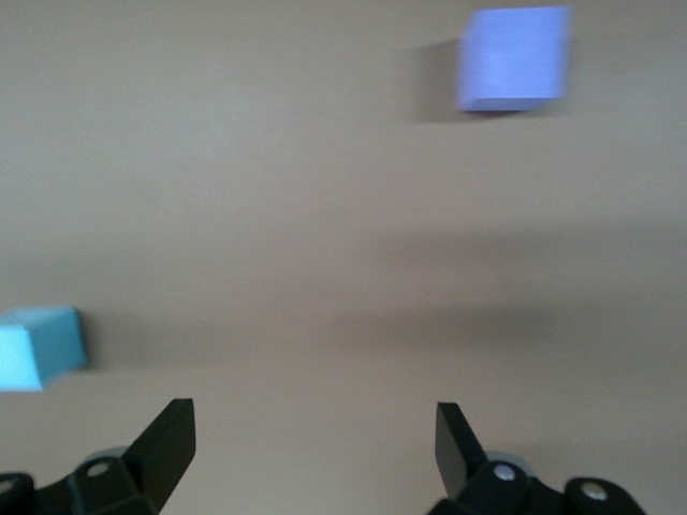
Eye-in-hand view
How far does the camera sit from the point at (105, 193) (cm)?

Around 39.5 cm.

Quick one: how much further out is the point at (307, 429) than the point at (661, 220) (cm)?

Around 6.8 cm.

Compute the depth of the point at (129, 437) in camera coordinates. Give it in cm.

Around 44.8 cm.

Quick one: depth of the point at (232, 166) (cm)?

Around 38.1 cm.

